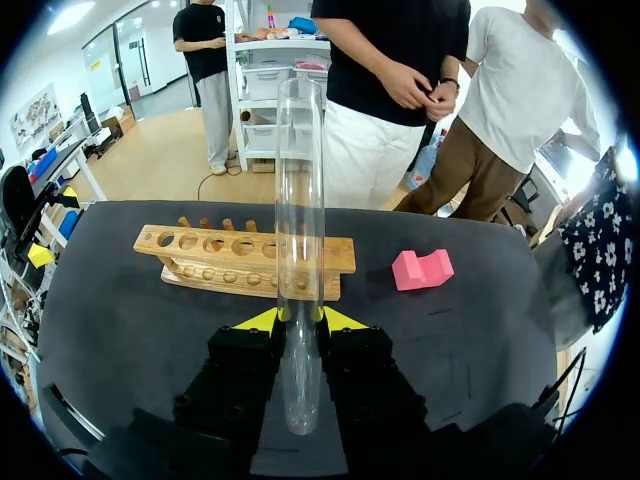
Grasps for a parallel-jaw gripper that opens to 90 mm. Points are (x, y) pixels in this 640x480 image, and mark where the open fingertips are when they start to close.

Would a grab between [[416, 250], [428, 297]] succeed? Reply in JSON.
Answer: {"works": true}

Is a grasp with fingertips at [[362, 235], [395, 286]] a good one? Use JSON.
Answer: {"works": false, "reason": "finger_hits_object"}

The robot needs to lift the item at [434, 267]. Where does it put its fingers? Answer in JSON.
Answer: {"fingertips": [[410, 248], [426, 300]]}

